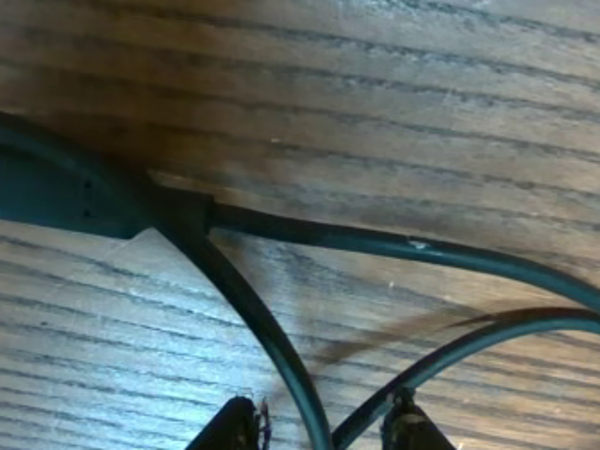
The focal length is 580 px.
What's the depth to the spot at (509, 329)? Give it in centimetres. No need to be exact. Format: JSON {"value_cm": 12}
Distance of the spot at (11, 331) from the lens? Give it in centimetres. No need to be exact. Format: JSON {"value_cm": 11}
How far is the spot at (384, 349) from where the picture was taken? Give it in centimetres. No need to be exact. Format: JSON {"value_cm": 12}
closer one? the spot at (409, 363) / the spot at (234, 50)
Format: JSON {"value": "spot at (234, 50)"}
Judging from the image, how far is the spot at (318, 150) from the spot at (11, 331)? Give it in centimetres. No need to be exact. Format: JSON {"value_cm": 7}
